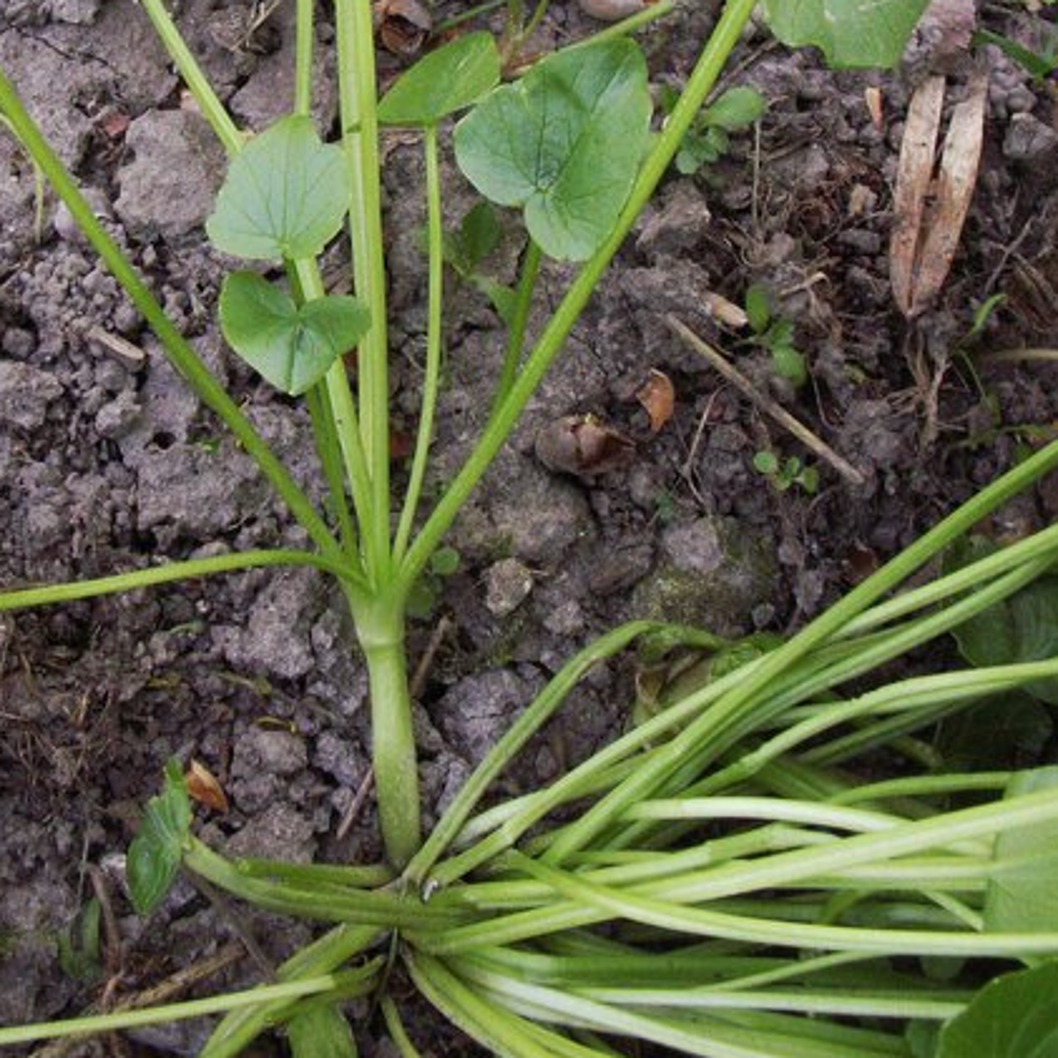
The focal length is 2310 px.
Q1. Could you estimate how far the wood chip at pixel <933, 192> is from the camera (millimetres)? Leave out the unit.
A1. 306

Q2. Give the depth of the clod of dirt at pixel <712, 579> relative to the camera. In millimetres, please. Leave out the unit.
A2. 286

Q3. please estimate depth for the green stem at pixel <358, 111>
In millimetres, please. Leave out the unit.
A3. 268

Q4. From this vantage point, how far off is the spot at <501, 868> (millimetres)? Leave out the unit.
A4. 265

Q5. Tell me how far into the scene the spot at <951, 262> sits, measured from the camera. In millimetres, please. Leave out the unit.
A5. 303

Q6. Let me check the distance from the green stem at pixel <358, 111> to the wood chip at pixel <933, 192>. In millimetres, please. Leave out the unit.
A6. 85

